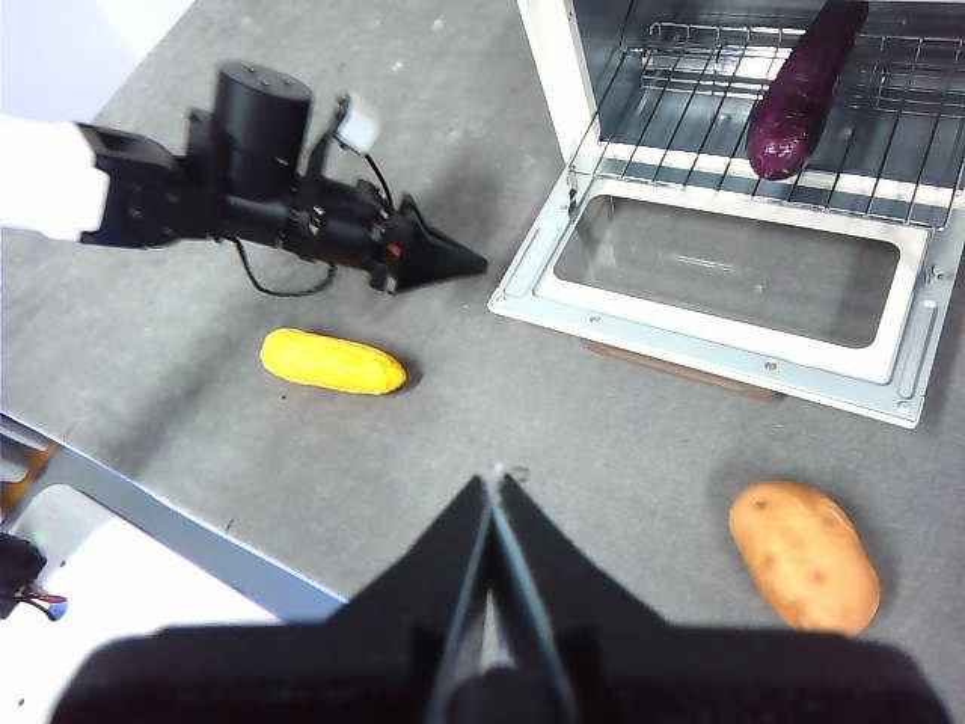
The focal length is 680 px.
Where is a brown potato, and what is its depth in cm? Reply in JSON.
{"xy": [802, 555], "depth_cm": 36.5}
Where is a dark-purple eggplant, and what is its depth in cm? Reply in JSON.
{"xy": [807, 86], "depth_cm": 42.6}
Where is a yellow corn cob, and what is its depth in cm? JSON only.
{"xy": [333, 362], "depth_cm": 53.4}
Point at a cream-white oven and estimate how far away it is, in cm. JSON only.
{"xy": [543, 61], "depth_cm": 48.3}
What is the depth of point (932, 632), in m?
0.379
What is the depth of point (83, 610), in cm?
53.5
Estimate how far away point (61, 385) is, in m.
0.665
